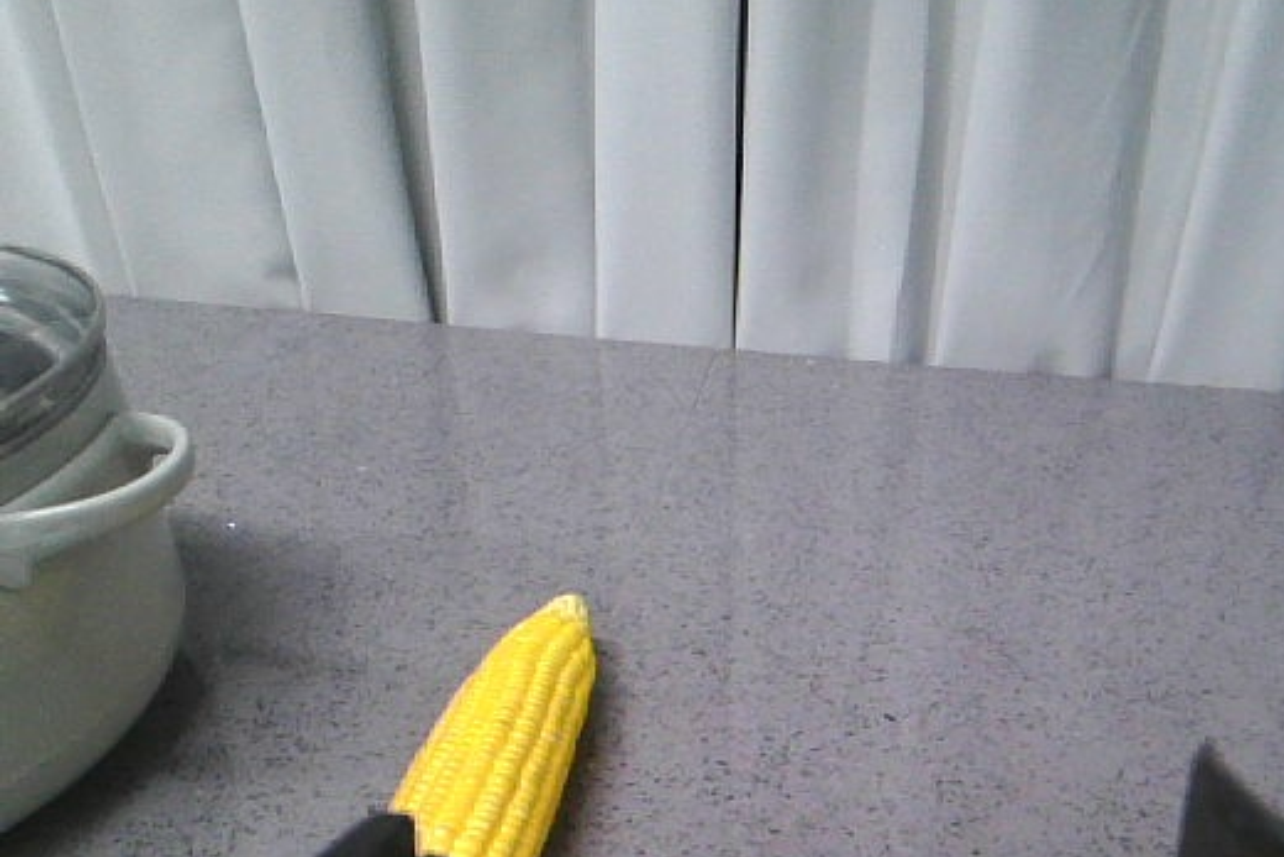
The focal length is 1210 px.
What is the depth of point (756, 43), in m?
0.690
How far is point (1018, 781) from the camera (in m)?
0.455
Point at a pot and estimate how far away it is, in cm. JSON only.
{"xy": [90, 468], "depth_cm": 37.8}
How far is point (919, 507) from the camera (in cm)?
62.8
